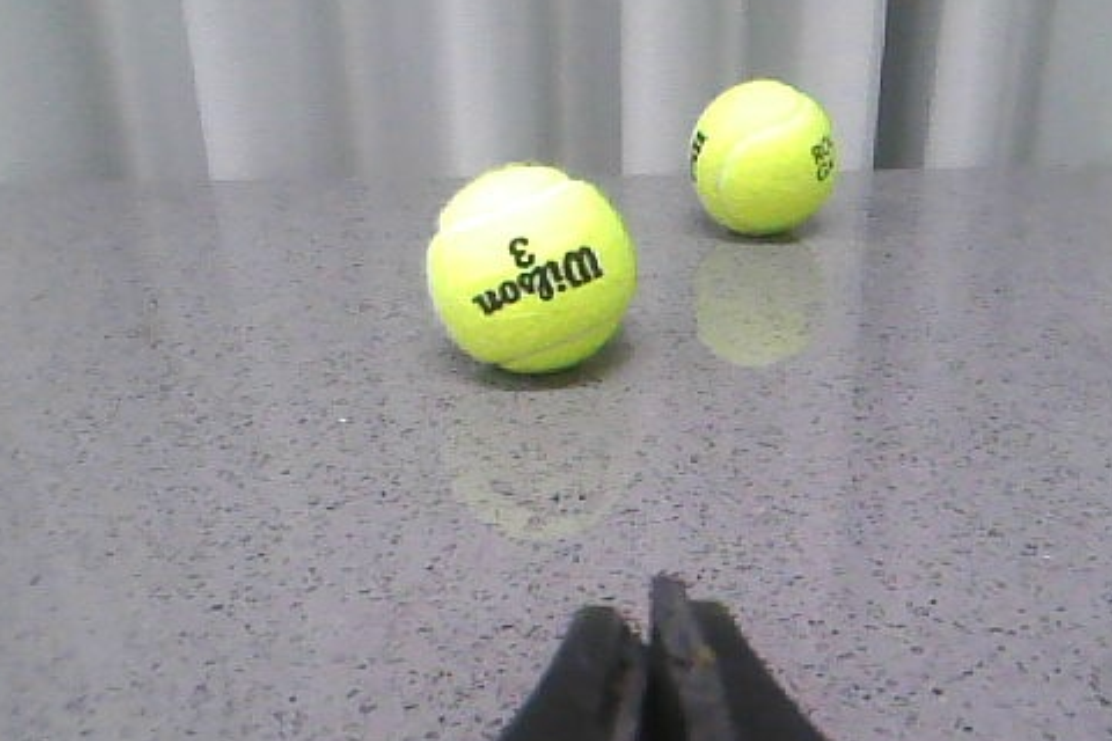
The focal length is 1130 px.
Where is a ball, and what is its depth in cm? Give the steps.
Position in the image: (531, 258)
Endpoints: (437, 236), (629, 304)
Span in the image = √((629 - 437)² + (304 - 236)²) = 204 px
Actual span ≈ 6.5 cm
Depth = focal length × actual span / span in the image = 1130 × 6.5 / 204 = 36.0 cm
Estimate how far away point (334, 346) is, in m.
0.41
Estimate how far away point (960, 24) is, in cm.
63.1
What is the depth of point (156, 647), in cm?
24.9
